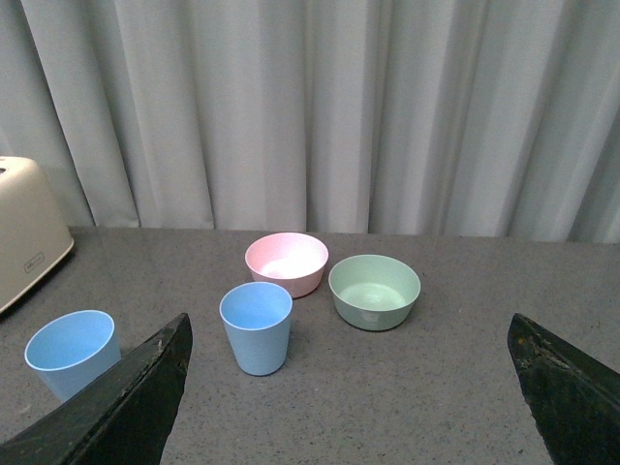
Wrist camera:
which way would the toaster have to go, left or right, to be in the middle of the frame horizontally?
=> right
Judging by the photo, is the green bowl at (375, 288) more to the left or more to the right than the toaster?
=> right
Compared with the green bowl at (375, 288), which side is the blue cup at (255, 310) on in the image, left or right?
=> left
Is the blue cup under 3 cm across? True or false?
=> false
Which way, left or right, should the pink bowl at (289, 261) be dragged across the image to reach the toaster?
=> left
Which way in the image, up or down, should the robot move the blue cup to put it at the toaster?
=> up
Is the 30 cm finger gap too small to fit the green bowl at (375, 288)? True or false?
=> false
